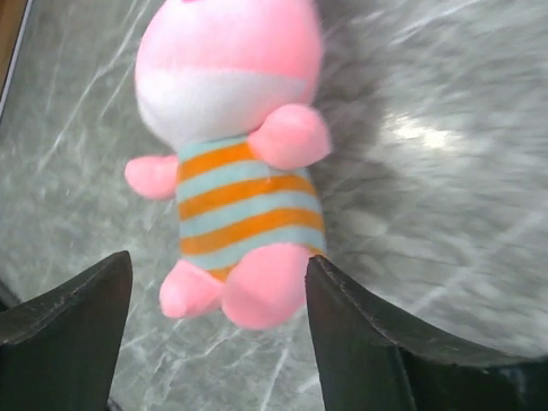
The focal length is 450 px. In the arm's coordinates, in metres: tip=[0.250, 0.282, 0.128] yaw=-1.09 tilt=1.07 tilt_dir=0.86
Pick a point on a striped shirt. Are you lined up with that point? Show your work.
Striped shirt: pixel (241, 205)
Where the gripper would land if lowered vertically: (286, 260)
Offset right in the picture ≈ -0.022 m
Offset up in the picture ≈ 0.024 m
Picture right, in the arm's axes = (cos(yaw), sin(yaw)) = (cos(-1.09), sin(-1.09)) = (0.462, -0.887)
Picture up, in the arm's axes = (-sin(yaw), cos(yaw)) = (0.887, 0.462)
Move = offset right · picture right + offset up · picture up = -0.022 · (0.462, -0.887) + 0.024 · (0.887, 0.462) = (0.011, 0.031) m
Target = tip + move = (0.250, 0.282) + (0.011, 0.031) = (0.261, 0.313) m
Distance to move = √(0.011² + 0.031²) = 0.033 m
Lined up (within 0.02 m)? 0.033 ≥ 0.02, so no
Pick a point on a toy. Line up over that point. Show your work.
Toy: pixel (227, 70)
Where the gripper would land if lowered vertically: (286, 260)
Offset right in the picture ≈ -0.017 m
Offset up in the picture ≈ 0.080 m
Picture right, in the arm's axes = (cos(yaw), sin(yaw)) = (cos(-1.09), sin(-1.09)) = (0.462, -0.887)
Picture up, in the arm's axes = (-sin(yaw), cos(yaw)) = (0.887, 0.462)
Move = offset right · picture right + offset up · picture up = -0.017 · (0.462, -0.887) + 0.080 · (0.887, 0.462) = (0.063, 0.052) m
Target = tip + move = (0.250, 0.282) + (0.063, 0.052) = (0.313, 0.334) m
Distance to move = √(0.063² + 0.052²) = 0.082 m
Lined up before moving (within 0.02 m)? 0.082 ≥ 0.02, so no
